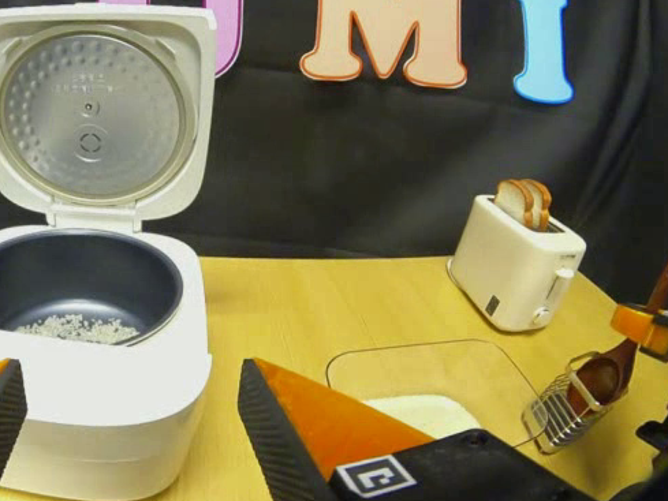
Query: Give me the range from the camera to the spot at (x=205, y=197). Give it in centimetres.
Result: 74.6 cm
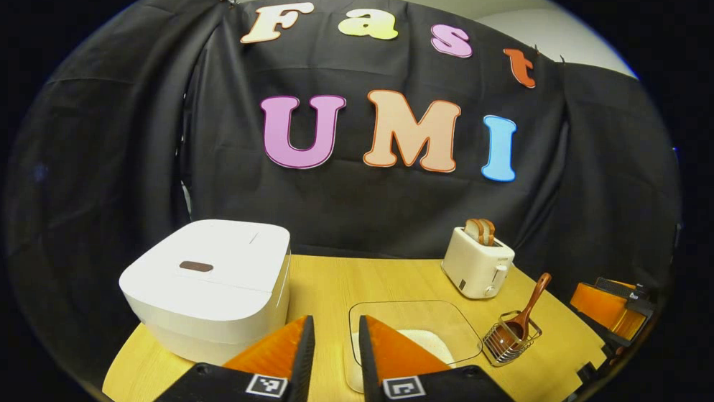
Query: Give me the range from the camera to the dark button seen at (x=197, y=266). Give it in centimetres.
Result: 23.3 cm
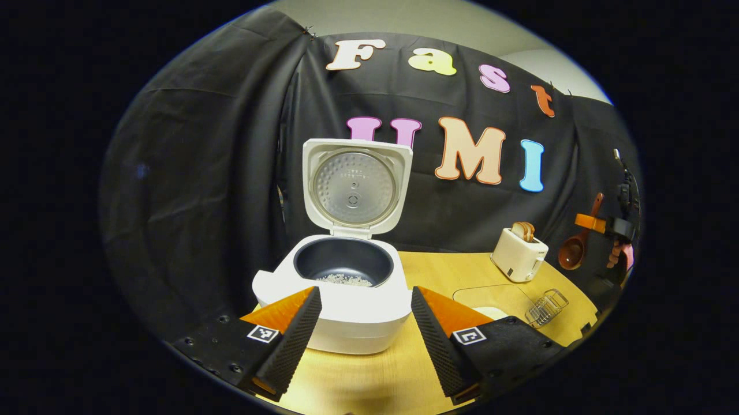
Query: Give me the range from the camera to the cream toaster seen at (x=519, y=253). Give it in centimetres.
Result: 44.1 cm
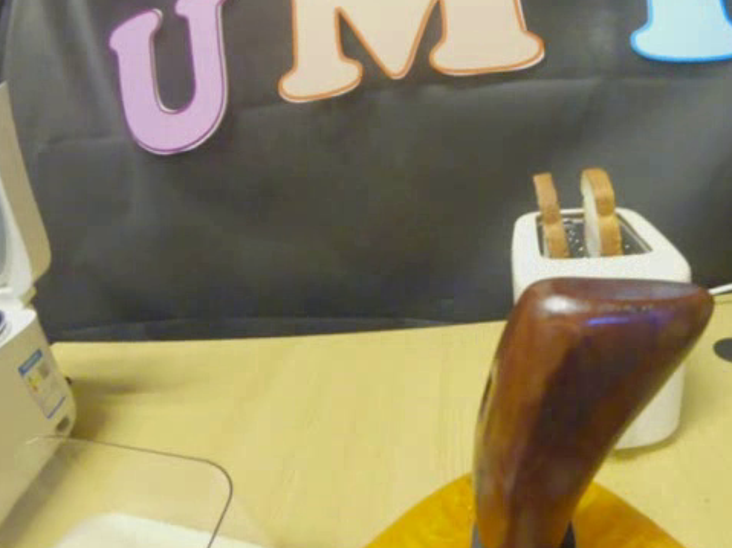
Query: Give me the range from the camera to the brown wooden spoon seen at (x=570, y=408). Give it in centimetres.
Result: 6.6 cm
